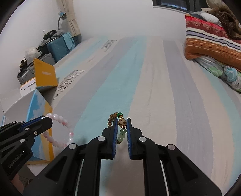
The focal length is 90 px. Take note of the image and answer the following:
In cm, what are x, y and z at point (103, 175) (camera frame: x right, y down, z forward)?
(-4.7, 18.1, 16.0)

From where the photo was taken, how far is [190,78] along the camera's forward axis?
0.390 m

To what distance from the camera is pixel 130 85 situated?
37.4cm

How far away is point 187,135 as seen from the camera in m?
0.203

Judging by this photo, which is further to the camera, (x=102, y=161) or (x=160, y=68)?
(x=160, y=68)

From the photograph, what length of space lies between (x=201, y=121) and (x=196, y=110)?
1.71 inches

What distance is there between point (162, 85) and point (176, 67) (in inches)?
9.10

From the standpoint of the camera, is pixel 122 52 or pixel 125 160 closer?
pixel 125 160

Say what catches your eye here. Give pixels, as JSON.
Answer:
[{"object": "brown bead bracelet", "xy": [120, 128]}]

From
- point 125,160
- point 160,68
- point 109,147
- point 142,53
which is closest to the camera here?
point 109,147

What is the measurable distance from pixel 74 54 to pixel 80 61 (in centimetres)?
26.1

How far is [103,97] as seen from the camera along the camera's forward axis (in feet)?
1.107

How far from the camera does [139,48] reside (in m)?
0.671

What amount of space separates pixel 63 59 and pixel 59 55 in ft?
0.773

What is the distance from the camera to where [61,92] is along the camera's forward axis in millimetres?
381

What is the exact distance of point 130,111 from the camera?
0.923ft

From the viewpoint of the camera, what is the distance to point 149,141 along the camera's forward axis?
76 mm

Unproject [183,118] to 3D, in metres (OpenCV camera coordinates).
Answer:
(0.192, 0.063, 0.242)
